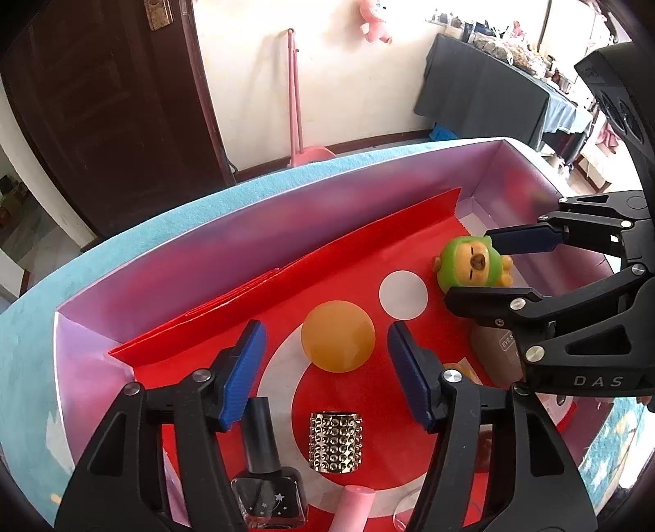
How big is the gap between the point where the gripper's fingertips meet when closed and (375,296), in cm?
3.8

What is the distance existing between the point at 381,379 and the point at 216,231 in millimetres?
112

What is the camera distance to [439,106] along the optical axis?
3.485 ft

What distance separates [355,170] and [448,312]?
4.08 inches

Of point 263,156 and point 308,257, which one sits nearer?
point 308,257

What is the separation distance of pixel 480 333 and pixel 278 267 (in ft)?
0.40

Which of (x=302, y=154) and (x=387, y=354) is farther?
(x=302, y=154)

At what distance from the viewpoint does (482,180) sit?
17.8 centimetres

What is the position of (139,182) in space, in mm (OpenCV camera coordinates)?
(-680, -288, 712)

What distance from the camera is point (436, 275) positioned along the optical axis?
155mm

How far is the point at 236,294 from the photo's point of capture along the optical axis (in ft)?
0.40

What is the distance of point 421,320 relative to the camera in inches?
5.61

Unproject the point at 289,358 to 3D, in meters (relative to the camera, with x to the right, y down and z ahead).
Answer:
(-0.020, 0.053, 0.131)

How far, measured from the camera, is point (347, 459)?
8.7cm

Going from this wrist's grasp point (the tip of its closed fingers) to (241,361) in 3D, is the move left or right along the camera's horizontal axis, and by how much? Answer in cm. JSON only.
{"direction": "left", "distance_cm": 3.1}

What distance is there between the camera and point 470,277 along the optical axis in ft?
0.40

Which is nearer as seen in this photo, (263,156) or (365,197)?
(365,197)

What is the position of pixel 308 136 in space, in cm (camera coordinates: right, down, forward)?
(-8.0, -61.8, 114.1)

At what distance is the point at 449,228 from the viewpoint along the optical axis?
170mm

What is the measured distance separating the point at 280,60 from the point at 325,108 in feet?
1.12

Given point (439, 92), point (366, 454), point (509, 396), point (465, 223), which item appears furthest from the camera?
point (439, 92)

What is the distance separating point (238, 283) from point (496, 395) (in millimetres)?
127

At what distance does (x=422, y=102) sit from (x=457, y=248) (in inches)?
56.42

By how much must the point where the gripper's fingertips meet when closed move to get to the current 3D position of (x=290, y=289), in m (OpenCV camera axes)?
(-0.019, -0.019, 0.009)

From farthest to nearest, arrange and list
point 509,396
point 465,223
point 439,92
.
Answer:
point 439,92 > point 465,223 > point 509,396

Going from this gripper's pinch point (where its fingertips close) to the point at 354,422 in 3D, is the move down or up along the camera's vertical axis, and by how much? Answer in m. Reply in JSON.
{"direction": "down", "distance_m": 0.038}

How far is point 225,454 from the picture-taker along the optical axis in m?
0.10
